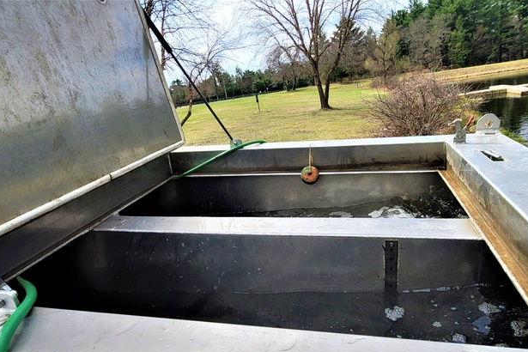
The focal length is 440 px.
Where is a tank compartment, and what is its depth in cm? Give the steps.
Location: (294, 281)
Edge pixels: (33, 268), (526, 306)
Size in the image = √((526 - 33)² + (306 - 268)²) = 494 px
Actual size ≈ 90.0 cm
Distance = focal length · actual size / size in the image = 440 · 90.0 / 494 = 80.2 cm
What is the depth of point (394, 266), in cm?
75.5
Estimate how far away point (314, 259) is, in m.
0.777
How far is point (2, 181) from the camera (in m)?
0.705
